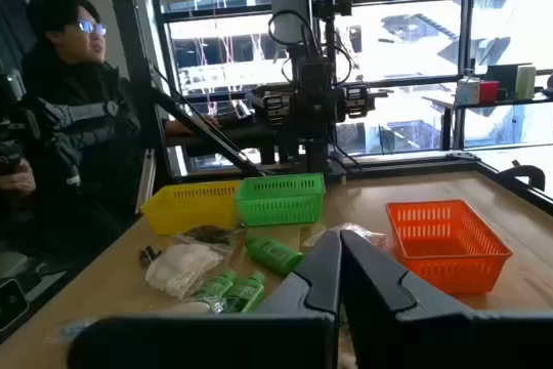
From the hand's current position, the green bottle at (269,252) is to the left.
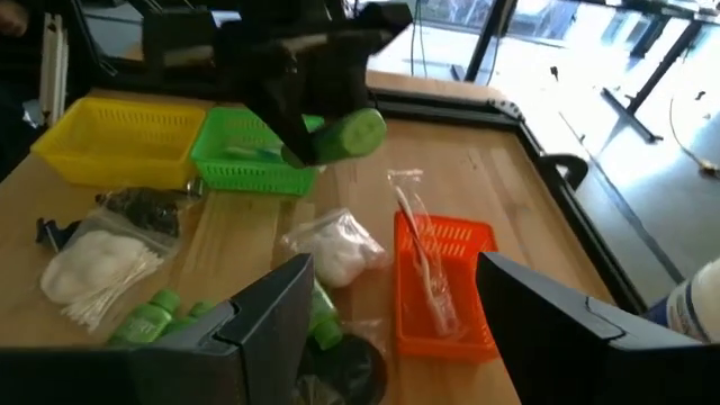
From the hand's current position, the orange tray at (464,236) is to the right.
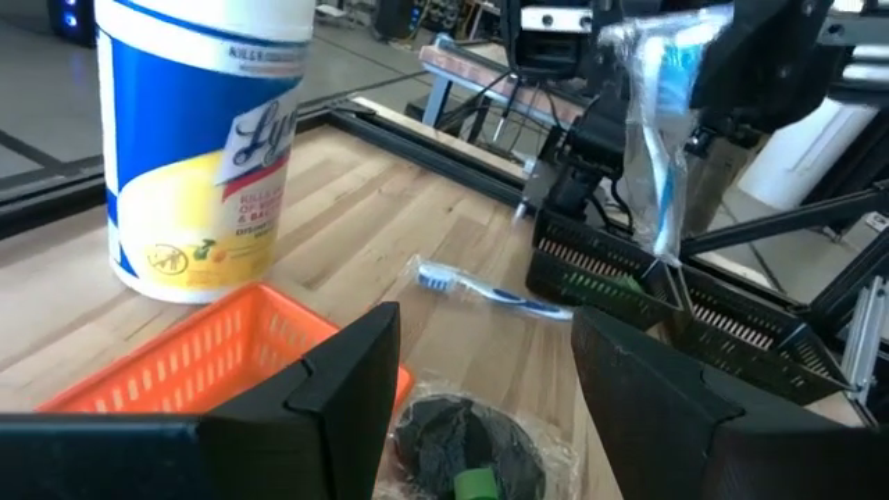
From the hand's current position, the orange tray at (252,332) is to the left.
